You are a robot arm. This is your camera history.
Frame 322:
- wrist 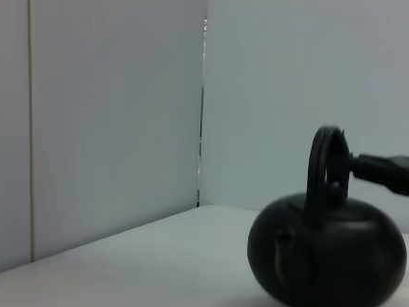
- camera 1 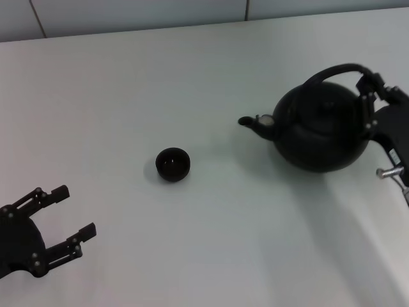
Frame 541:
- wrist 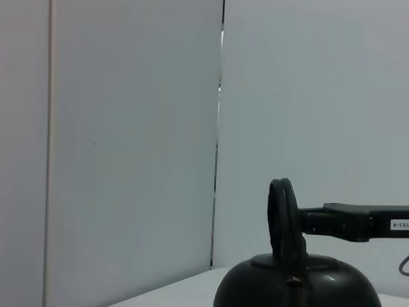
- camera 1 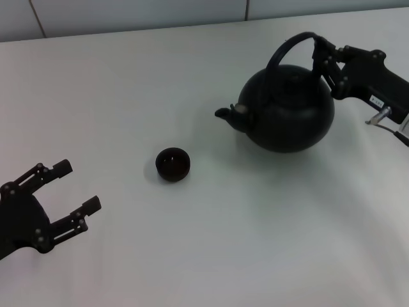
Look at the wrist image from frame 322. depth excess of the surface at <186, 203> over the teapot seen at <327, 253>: 54.9 centimeters.
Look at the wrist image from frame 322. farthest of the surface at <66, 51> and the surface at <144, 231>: The surface at <144, 231>.
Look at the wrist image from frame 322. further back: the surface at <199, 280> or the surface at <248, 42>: The surface at <248, 42>.
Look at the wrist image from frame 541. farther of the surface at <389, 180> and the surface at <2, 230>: The surface at <389, 180>.
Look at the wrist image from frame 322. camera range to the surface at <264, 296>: 56.5 centimeters.
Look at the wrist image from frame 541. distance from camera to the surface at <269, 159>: 94.9 centimeters.
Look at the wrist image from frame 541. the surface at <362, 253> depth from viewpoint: 89.1 centimeters.
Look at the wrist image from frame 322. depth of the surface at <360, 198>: 90.3 centimeters.
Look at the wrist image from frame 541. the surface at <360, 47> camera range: 88.0 centimeters.
